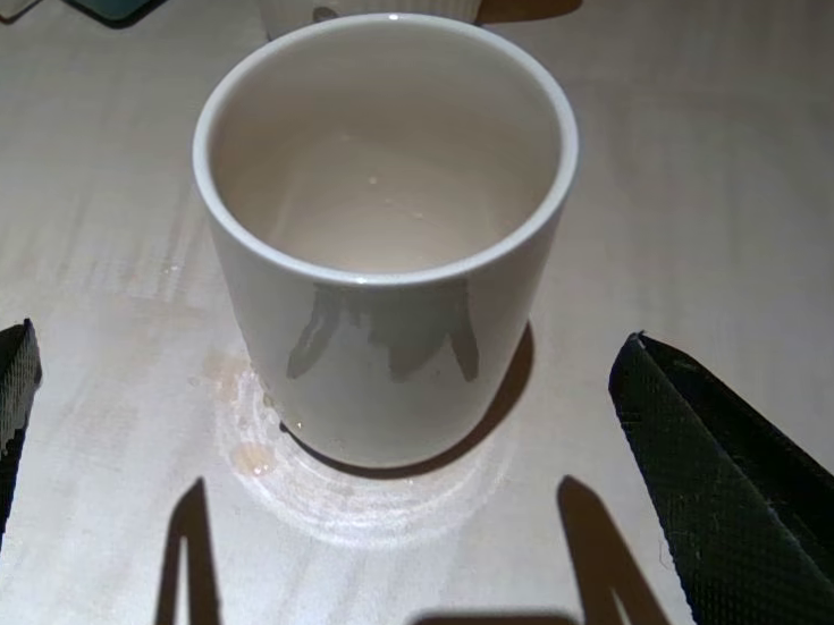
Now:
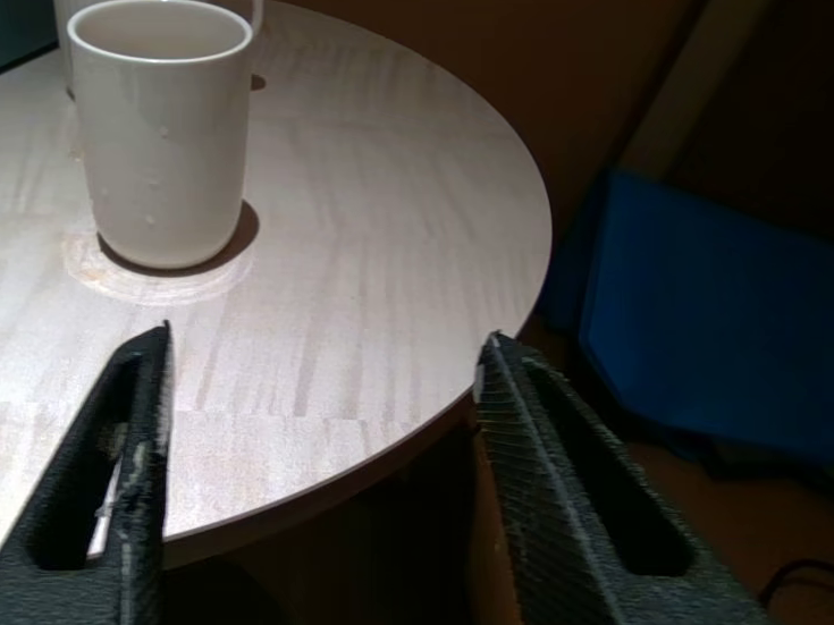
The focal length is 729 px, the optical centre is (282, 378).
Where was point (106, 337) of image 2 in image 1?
[258, 608]
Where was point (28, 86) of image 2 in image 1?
[211, 16]
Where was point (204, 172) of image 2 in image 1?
[441, 402]
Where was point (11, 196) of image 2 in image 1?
[159, 265]
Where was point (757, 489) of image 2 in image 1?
out of view
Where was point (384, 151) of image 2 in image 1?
[790, 181]
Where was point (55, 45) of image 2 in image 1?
out of view
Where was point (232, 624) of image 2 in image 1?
hidden
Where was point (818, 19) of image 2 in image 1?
out of view
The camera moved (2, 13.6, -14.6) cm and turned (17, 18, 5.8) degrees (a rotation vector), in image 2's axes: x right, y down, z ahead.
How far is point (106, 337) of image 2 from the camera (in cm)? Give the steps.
Same point in image 1: (258, 608)
Lens distortion: small
With the camera's turn undone = (258, 608) rotated by (-17, -18, -5.8) degrees = (35, 921)
Shift in y = 921 - 337 = 584 px
Pixels from centre = 921 - 378 = 543 px
Depth = (focal length × move down - pixels from centre × move ahead) / shift = (729 × 13.6 - 543 × (-14.6)) / 584 = (9914.4 - (-7927.8)) / 584 = 17842.2 / 584 = 30.6 cm
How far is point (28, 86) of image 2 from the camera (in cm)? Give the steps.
Same point in image 1: (211, 16)
Lens distortion: small
With the camera's turn undone = (211, 16) rotated by (-17, -18, -5.8) degrees = (-44, 259)
Shift in y = 259 - 86 = 173 px
Pixels from centre = 259 - 378 = -119 px
Depth = (focal length × move down - pixels from centre × move ahead) / shift = (729 × 13.6 - (-119) × (-14.6)) / 173 = (9914.4 - 1737.4) / 173 = 8177 / 173 = 47.3 cm
